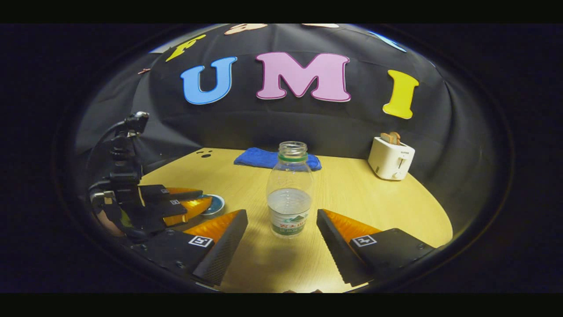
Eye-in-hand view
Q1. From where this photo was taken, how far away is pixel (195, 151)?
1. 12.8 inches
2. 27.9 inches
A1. 2.

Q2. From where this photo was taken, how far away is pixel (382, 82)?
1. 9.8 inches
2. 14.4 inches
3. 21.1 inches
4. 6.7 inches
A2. 2.

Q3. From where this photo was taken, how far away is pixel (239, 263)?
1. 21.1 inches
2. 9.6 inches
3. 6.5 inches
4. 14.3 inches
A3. 3.

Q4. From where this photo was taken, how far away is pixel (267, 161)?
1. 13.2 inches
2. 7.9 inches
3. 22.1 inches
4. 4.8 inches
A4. 3.

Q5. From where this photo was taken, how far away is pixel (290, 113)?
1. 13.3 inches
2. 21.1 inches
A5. 2.

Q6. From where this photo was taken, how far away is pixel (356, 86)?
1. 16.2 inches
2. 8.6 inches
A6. 1.

